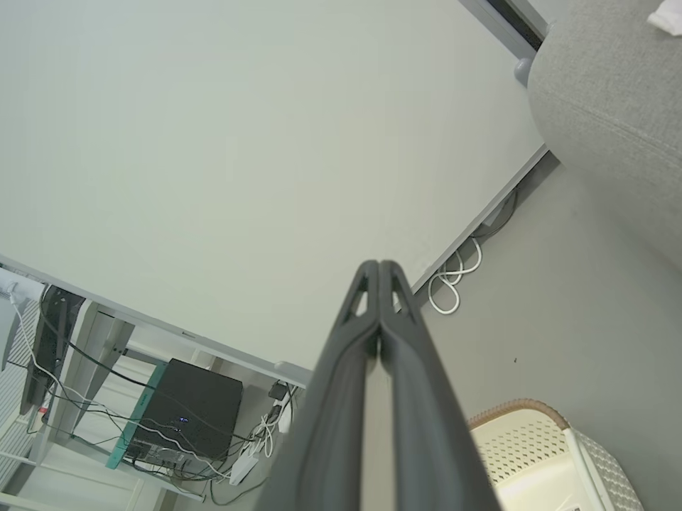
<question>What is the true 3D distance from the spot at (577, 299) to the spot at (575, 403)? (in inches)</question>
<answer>around 6.7 in</answer>
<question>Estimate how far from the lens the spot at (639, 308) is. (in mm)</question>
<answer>around 449 mm</answer>
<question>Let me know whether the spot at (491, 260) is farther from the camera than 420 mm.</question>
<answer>yes</answer>
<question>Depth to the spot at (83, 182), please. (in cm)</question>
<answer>around 73.2 cm</answer>
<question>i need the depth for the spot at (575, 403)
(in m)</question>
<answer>around 0.473 m</answer>
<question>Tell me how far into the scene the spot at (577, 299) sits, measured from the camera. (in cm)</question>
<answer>around 54.3 cm</answer>
